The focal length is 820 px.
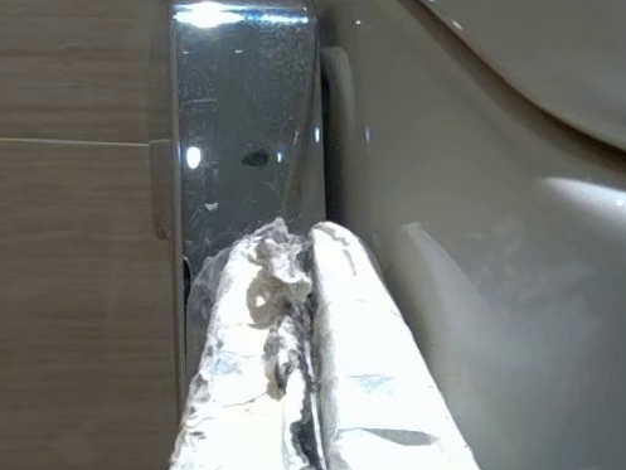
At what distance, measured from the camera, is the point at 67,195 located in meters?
0.366

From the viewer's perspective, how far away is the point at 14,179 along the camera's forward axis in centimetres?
35.3

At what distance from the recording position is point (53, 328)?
16.29 inches

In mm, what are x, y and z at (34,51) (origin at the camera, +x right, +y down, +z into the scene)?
(-111, -73, 321)

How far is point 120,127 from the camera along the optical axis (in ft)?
1.162

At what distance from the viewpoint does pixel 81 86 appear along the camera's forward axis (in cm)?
33.6

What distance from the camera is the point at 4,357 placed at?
1.369 feet

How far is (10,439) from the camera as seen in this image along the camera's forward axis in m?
0.458

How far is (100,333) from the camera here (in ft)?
1.393

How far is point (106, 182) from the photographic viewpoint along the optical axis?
36.7 centimetres
